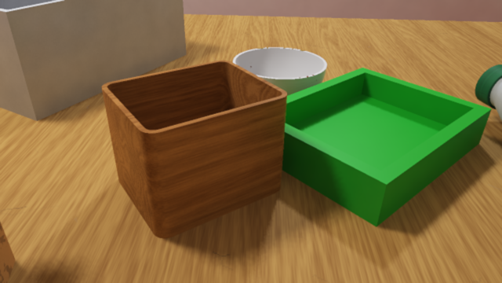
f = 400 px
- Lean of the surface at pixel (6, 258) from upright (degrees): 0
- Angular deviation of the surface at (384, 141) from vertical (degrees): 90
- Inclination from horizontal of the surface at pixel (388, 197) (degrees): 90
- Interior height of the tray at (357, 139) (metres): 0.018
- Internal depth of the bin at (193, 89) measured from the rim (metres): 0.055
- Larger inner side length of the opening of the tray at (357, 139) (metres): 0.109
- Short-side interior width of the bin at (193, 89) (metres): 0.058
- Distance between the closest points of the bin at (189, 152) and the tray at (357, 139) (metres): 0.005
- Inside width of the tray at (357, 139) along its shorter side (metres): 0.083
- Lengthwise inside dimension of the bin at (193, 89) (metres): 0.071
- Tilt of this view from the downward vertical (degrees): 59
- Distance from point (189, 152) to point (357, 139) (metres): 0.127
